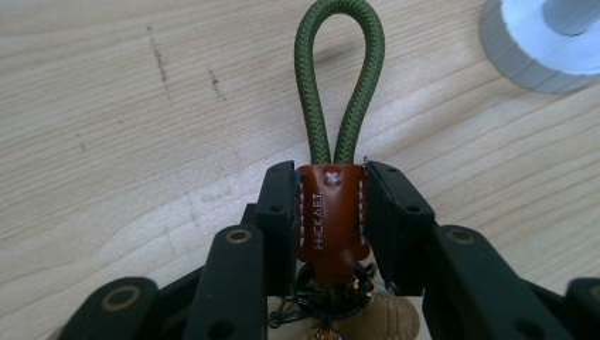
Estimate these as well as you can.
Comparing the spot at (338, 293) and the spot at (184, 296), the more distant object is the spot at (338, 293).
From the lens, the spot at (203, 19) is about 14 cm away.
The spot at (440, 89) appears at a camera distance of 14 cm.
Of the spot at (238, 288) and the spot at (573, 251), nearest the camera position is the spot at (238, 288).
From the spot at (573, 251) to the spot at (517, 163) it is 4 cm.
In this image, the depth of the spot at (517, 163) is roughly 13 cm.
